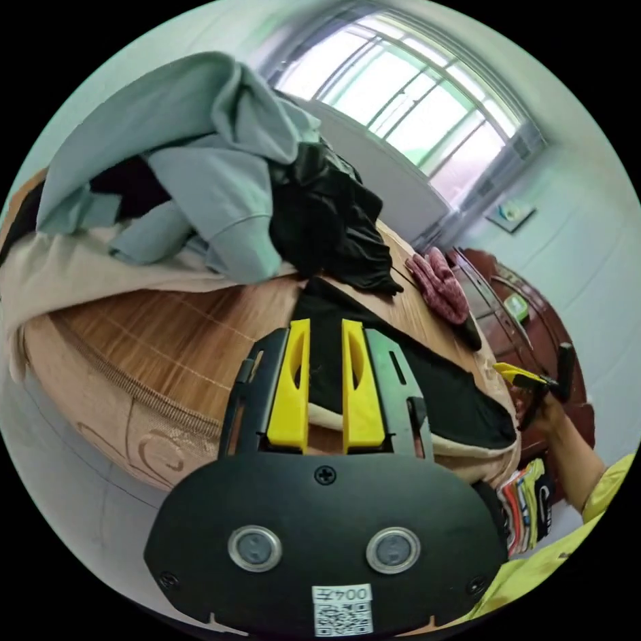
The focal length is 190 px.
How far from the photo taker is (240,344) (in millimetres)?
311

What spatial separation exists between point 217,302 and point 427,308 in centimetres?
109.1

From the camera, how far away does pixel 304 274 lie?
0.515 meters

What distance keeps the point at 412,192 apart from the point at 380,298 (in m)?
2.940

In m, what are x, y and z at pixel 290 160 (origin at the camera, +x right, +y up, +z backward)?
(-0.065, 0.335, -0.316)

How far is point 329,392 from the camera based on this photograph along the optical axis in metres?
0.338

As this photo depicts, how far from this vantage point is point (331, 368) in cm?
37.8

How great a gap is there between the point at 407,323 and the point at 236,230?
0.706 meters

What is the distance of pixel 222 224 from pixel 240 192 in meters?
0.063

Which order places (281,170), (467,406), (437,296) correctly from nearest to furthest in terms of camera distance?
(281,170) < (467,406) < (437,296)

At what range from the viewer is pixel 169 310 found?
0.855 feet

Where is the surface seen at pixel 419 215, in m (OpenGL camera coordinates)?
(1.659, 1.792, -2.693)

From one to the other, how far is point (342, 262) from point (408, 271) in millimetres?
837

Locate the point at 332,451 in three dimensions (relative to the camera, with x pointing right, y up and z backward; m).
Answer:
(0.020, -0.223, -0.282)

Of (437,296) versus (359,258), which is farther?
(437,296)

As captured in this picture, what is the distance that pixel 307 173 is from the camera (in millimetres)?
383

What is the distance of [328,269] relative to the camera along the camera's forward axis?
59.8 centimetres

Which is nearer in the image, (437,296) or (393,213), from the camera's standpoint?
(437,296)

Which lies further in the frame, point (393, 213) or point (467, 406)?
point (393, 213)

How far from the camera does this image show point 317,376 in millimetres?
347

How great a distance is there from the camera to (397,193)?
2.538 meters

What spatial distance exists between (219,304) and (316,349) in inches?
8.16

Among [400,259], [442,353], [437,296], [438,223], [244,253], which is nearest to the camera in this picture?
[244,253]
